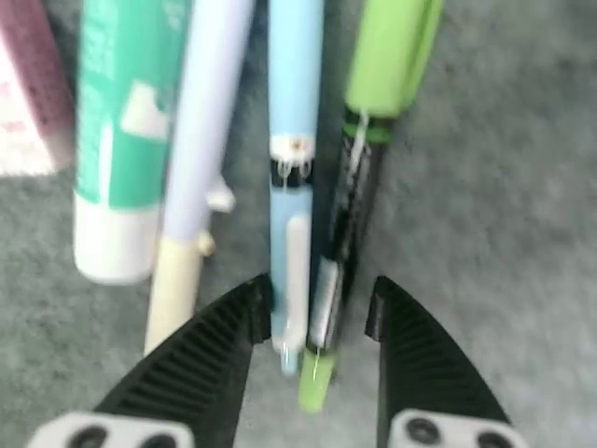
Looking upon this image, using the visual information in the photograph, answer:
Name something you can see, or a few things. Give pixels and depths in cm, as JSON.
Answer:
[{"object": "lavender pen", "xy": [201, 159], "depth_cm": 10.6}, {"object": "pink eraser", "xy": [28, 103], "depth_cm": 9.6}, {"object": "green-and-white glue stick", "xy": [126, 140], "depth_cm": 9.9}, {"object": "green pen", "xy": [383, 84], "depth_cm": 9.7}, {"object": "light blue pen", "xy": [294, 140], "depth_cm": 10.4}]

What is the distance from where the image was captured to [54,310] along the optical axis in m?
0.14

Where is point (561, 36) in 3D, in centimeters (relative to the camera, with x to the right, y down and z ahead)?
(5.7, -4.2, 9.4)

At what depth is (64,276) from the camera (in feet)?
0.44

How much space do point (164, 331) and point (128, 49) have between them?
0.268ft

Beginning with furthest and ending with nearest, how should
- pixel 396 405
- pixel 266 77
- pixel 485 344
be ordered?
pixel 485 344 > pixel 266 77 > pixel 396 405

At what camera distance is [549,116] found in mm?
102

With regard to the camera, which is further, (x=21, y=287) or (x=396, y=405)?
(x=21, y=287)

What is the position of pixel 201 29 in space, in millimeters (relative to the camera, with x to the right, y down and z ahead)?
(-23, -43, 92)

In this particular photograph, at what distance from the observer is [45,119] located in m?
0.10

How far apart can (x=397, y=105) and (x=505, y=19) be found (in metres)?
0.03

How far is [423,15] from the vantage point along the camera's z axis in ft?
0.30

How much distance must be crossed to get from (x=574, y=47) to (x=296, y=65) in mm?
63

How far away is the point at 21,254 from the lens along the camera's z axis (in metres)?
0.13

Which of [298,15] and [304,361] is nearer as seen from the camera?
[298,15]

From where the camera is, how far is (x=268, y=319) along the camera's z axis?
0.13m

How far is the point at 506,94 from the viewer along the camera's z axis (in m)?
0.10

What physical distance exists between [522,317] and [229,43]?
114 mm
